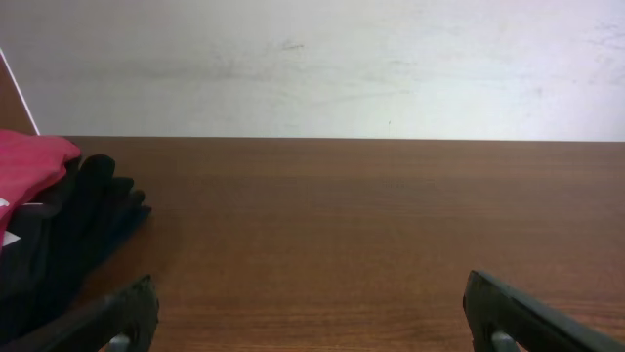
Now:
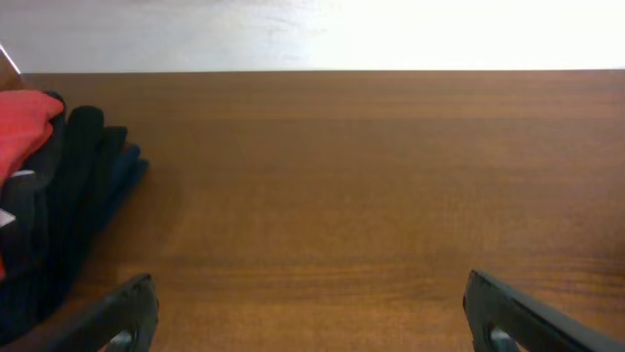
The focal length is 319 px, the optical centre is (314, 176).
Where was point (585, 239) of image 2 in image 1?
[581, 283]
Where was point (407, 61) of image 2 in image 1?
[397, 130]
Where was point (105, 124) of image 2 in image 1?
[114, 174]
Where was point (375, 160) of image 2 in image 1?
[370, 212]
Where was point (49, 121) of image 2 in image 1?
[64, 164]
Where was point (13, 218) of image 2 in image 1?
[18, 239]
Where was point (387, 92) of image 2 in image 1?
[379, 155]
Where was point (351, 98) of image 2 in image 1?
[346, 160]
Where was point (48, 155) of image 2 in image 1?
[58, 192]
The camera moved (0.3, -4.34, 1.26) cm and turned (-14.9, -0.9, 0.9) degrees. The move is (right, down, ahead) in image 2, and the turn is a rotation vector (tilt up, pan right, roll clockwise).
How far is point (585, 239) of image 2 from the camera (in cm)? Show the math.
Match in image 1: (581, 283)
Lens distortion: small
Without the rotation = (581, 283) rotated by (14.9, 0.9, -0.9) degrees = (577, 193)
Disparity in y = 193 - 239 = -46 px
Pixels from centre = 193 - 176 = 17 px
Depth = (focal length * move down - pixels from centre * move ahead) / disparity = (319 * (-4.34) - 17 * 1.26) / (-46) = (-1384.46 - 21.42) / (-46) = -1405.88 / (-46) = 30.6 cm
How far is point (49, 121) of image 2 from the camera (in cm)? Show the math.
Match in image 1: (64, 164)
Lens distortion: small
Without the rotation = (64, 164) rotated by (14.9, 0.9, -0.9) degrees = (61, 83)
Disparity in y = 83 - 121 = -38 px
Pixels from centre = 83 - 176 = -93 px
Depth = (focal length * move down - pixels from centre * move ahead) / disparity = (319 * (-4.34) - (-93) * 1.26) / (-38) = (-1384.46 - (-117.18)) / (-38) = -1267.28 / (-38) = 33.3 cm
